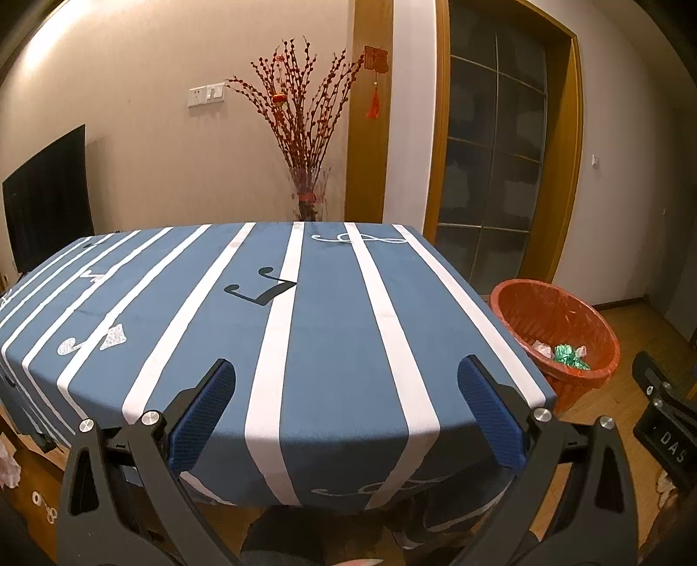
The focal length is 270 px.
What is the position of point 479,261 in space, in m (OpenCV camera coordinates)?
(0.878, -0.147, 1.641)

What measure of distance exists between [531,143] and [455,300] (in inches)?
65.01

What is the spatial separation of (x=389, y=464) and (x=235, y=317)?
244 millimetres

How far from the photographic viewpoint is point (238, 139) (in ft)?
2.998

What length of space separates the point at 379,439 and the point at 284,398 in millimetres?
89

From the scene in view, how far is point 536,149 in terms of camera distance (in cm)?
128.8

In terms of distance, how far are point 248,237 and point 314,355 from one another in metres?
0.400

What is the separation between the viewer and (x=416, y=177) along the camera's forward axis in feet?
3.487

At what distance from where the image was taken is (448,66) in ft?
2.660

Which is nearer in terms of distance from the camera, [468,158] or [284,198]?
[284,198]

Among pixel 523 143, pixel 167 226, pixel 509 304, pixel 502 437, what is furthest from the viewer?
pixel 523 143

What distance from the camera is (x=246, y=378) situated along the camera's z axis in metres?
0.230

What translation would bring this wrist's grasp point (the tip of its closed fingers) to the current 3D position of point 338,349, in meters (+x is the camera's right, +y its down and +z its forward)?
(-0.010, 0.036, 0.147)

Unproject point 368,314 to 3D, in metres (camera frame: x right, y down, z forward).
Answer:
(0.027, 0.039, 0.339)

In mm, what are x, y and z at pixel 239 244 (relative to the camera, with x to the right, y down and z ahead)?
(-228, -81, 533)

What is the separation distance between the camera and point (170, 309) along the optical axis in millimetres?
312

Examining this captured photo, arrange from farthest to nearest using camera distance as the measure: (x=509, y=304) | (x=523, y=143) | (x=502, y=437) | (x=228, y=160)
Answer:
(x=523, y=143)
(x=228, y=160)
(x=509, y=304)
(x=502, y=437)

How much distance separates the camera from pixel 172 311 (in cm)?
30.9

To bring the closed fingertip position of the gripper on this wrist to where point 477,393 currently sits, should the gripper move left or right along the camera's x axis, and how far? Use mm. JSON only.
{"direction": "right", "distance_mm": 53}

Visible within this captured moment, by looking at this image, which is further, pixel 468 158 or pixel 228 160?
pixel 468 158

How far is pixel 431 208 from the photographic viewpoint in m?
1.125

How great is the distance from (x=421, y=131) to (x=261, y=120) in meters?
0.655

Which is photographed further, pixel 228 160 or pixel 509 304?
pixel 228 160

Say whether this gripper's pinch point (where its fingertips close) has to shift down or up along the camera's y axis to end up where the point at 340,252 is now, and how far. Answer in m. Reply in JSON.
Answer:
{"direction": "up", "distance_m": 0.093}

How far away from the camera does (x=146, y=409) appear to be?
172 millimetres

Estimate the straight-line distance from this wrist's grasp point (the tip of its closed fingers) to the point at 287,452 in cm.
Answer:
12.6

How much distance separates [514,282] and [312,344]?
412mm
